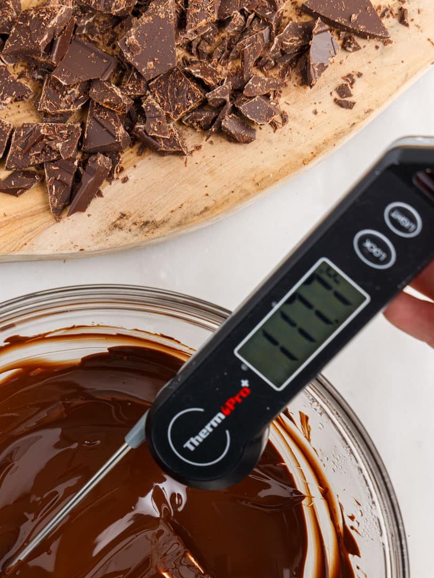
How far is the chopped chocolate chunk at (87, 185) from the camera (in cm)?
64.0
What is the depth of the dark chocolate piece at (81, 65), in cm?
64.0
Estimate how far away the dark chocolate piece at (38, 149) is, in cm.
64.1
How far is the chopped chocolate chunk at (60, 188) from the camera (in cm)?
64.1
